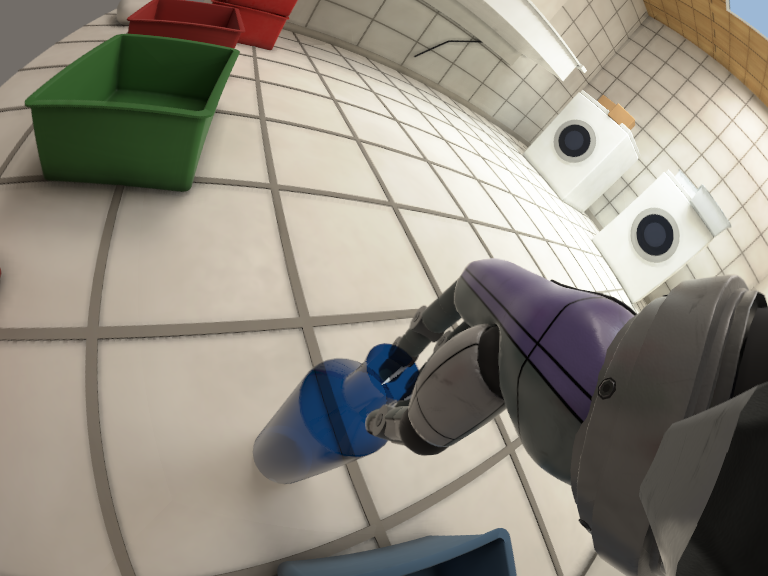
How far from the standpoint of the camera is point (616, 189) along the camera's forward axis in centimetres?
260.0

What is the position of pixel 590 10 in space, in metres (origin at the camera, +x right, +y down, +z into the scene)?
(2.050, -2.755, 1.731)

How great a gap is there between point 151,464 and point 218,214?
1.284 feet

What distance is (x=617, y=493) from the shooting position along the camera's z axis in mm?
30

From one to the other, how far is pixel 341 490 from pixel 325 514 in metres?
0.038

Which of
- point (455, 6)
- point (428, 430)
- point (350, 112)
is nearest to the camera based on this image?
point (428, 430)

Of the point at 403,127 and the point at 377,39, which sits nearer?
the point at 403,127

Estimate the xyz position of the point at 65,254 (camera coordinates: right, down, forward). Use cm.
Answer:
(-44.9, -4.7, 27.6)

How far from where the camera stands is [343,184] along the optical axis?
0.700 meters

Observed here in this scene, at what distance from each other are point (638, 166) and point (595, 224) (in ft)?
2.761

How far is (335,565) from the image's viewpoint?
8.68 inches

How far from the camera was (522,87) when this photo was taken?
2.548 metres

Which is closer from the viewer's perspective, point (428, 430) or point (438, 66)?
point (428, 430)

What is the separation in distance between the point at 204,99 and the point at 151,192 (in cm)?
38.9

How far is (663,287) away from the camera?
224.6 centimetres

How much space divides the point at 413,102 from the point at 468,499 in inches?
72.35

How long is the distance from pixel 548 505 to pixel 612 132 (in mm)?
2653

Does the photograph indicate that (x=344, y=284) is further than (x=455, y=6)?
No

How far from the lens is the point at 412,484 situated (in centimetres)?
37.1

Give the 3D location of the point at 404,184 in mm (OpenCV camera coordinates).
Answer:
(58, -294, 856)

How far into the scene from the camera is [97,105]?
0.247m

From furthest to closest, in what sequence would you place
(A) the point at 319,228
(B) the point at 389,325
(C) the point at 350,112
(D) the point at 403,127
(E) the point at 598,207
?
(E) the point at 598,207 > (D) the point at 403,127 > (C) the point at 350,112 > (A) the point at 319,228 > (B) the point at 389,325

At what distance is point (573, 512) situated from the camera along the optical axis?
46.5 cm
